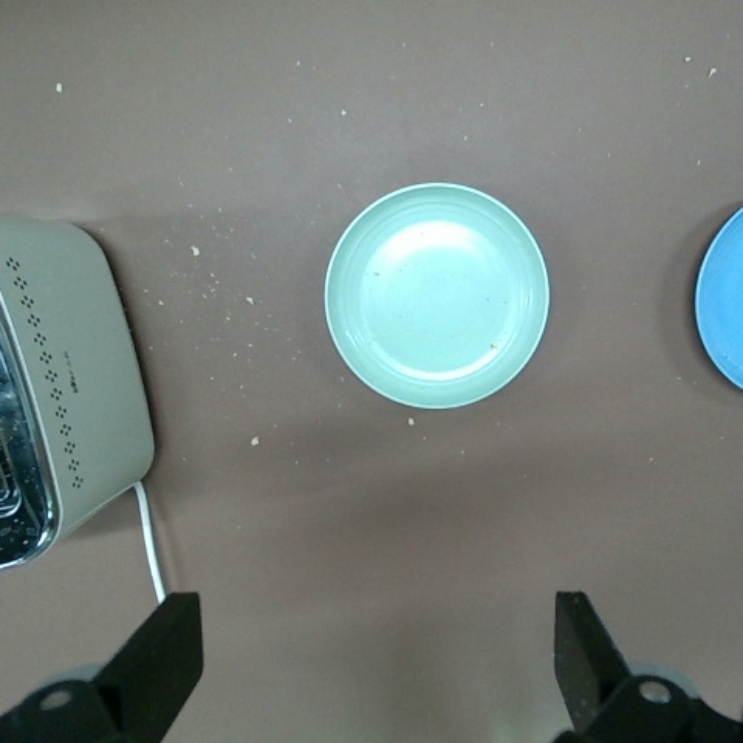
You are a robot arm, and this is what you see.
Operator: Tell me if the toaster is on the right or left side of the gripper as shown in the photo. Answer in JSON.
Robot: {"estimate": "left"}
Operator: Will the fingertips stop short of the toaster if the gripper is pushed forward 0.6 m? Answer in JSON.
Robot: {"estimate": false}
